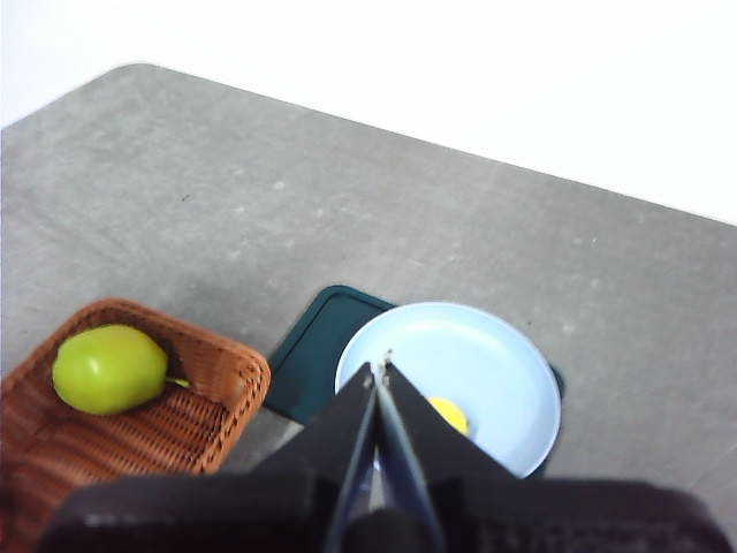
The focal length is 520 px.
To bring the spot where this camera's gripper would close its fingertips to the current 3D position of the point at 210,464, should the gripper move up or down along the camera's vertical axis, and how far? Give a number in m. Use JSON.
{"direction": "down", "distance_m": 0.106}

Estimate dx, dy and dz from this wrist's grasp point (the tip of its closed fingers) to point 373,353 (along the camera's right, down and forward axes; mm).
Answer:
(-5, 45, 373)

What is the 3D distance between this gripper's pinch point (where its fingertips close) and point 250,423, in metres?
0.371

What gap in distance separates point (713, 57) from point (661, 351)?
33.3cm

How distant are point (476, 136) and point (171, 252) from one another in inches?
17.66

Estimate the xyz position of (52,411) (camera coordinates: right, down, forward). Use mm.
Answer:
(-273, 115, 438)

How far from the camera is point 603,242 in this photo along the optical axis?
647mm

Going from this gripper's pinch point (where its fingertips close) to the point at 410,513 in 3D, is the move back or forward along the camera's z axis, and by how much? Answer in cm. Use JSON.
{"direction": "back", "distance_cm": 3.8}

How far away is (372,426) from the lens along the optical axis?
0.357 ft

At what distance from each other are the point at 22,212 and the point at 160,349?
1.124 ft

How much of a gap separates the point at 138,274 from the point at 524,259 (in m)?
0.442

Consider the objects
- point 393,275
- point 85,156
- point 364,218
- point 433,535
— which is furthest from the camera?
point 85,156

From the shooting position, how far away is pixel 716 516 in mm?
421

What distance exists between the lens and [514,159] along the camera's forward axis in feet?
2.478

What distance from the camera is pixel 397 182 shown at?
71.4 cm

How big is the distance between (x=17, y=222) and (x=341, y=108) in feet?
1.538

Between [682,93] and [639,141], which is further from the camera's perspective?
[639,141]

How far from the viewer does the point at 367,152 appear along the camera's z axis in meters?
0.763

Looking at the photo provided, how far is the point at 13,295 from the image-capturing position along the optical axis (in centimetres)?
54.8

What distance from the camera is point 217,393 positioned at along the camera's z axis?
460 millimetres

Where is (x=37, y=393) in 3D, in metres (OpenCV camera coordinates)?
(-0.278, 0.097, 0.426)

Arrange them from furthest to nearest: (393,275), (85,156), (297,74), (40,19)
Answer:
(40,19) → (297,74) → (85,156) → (393,275)

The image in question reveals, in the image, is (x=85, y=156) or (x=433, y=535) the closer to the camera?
(x=433, y=535)

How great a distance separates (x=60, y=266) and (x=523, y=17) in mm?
611

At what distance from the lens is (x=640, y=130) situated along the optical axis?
25.88 inches

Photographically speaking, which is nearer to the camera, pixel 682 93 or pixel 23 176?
pixel 682 93

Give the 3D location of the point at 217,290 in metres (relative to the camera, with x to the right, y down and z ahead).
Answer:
(-0.175, 0.017, 0.566)
